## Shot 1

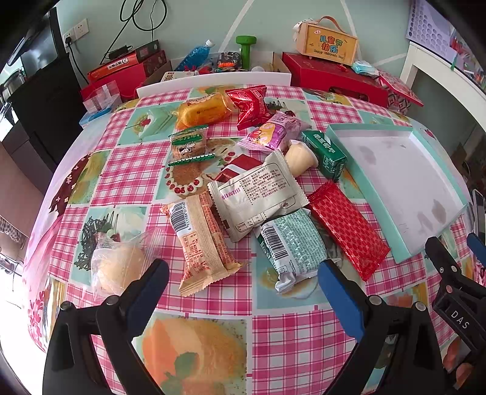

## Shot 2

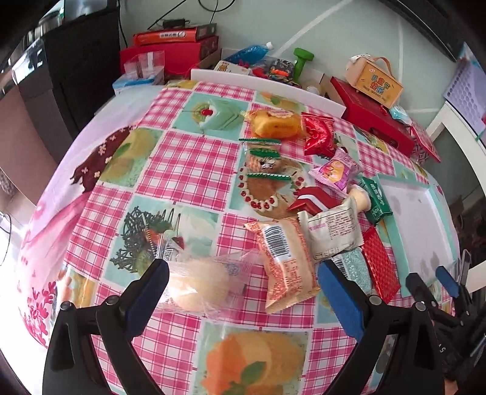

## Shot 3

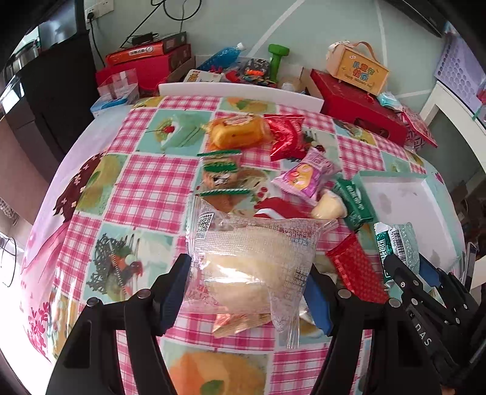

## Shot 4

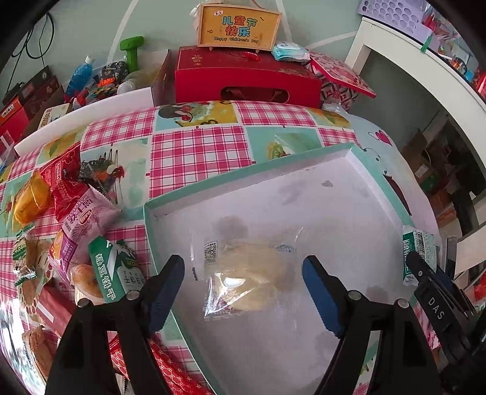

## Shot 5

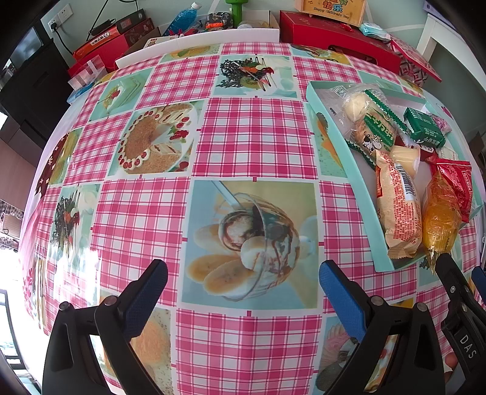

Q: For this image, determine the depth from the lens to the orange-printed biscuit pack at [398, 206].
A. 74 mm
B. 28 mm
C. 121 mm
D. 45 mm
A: C
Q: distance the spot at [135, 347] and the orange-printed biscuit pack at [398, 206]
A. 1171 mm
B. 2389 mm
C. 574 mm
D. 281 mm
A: D
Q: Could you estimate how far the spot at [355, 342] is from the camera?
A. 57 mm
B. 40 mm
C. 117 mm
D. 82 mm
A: C
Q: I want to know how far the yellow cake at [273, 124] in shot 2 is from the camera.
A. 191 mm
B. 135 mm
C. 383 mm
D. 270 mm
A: D
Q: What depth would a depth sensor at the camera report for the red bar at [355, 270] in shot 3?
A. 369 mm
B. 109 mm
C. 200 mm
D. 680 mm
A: C
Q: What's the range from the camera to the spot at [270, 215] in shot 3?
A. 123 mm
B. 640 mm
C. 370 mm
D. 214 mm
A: D
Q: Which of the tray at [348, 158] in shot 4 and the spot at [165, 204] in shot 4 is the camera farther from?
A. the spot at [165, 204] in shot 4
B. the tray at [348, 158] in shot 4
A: B
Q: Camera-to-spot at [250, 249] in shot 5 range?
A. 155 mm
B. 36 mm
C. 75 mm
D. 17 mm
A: A
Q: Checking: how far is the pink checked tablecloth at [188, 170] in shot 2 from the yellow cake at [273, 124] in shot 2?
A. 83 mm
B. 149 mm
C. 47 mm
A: B
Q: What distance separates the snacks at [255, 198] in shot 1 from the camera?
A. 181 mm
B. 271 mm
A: A
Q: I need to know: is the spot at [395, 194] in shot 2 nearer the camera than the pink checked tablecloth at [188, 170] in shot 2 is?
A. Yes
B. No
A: B
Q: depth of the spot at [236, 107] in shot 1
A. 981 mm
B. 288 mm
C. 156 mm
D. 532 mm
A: B
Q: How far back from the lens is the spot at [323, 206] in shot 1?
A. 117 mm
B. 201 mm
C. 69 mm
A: B
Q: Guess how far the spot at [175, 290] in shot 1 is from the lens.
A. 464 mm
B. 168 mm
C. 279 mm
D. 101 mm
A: B
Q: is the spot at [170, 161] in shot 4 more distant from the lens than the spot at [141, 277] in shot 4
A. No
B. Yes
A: B
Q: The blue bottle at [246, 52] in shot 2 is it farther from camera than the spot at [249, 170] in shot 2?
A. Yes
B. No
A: A
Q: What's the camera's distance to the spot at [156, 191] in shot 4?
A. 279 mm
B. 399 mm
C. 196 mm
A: C
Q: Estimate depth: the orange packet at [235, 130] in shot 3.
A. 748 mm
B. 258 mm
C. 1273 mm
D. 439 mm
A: B
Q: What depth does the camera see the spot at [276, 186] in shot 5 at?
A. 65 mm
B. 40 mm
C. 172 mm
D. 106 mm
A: C
